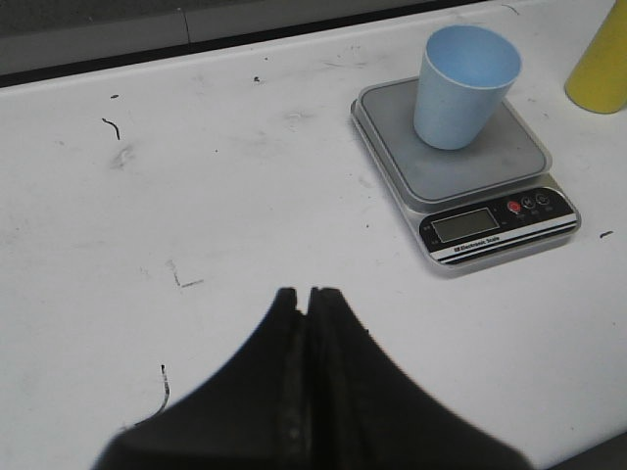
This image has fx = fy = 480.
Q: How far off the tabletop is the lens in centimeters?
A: 35 centimeters
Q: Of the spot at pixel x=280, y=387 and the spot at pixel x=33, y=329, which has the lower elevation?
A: the spot at pixel x=33, y=329
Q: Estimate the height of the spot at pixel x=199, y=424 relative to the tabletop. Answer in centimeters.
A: 29 centimeters
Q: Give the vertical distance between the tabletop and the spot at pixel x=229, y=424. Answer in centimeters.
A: 29 centimeters
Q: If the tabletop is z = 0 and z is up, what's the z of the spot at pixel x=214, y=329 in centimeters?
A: 0 centimeters
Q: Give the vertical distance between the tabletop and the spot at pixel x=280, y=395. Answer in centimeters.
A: 28 centimeters
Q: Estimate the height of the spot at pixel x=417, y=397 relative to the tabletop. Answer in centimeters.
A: 28 centimeters
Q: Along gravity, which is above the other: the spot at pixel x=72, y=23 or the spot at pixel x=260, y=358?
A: the spot at pixel x=260, y=358
